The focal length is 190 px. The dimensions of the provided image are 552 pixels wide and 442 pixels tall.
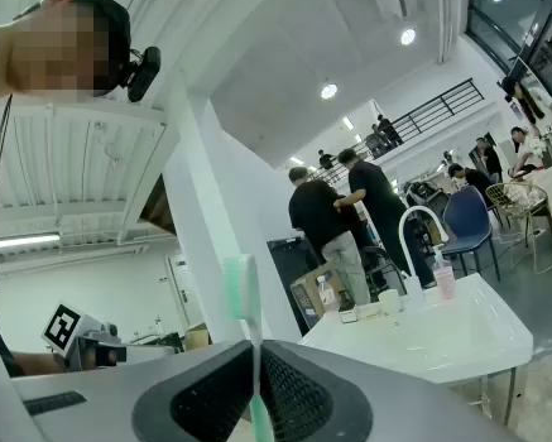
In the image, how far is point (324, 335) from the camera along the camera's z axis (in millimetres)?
708

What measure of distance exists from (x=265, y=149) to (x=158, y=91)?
20.911 ft

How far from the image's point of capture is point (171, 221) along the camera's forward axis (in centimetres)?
305.2

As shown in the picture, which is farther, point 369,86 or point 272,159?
point 272,159

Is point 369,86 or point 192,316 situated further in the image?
point 369,86

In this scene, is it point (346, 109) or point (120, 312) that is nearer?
point (120, 312)

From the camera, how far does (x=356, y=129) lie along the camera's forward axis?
6.859 m

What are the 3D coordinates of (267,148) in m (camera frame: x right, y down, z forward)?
(-0.319, -2.890, 7.490)

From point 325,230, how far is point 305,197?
358mm

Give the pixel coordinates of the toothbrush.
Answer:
[255,371]

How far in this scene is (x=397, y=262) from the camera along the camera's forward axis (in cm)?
159.9

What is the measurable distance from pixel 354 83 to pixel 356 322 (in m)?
7.269

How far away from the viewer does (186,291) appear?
3893 millimetres

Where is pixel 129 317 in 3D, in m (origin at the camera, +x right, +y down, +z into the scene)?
(-2.904, 1.856, 2.836)

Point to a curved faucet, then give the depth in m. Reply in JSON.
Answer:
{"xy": [413, 282], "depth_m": 0.614}

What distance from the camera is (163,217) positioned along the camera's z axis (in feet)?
9.689

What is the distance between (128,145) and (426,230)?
4.446 meters

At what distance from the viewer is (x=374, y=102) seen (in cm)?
603.6

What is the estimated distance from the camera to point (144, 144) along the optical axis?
1.787 m
